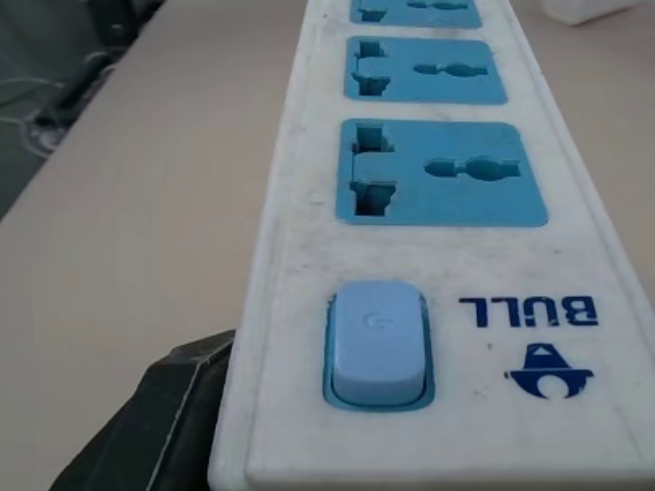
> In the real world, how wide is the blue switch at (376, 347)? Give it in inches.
0.4 inches.
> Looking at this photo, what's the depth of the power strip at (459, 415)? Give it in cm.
6.6 centimetres.
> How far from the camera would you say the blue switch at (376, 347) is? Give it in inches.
2.7 inches.
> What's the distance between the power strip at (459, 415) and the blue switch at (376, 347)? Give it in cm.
1.1 centimetres.
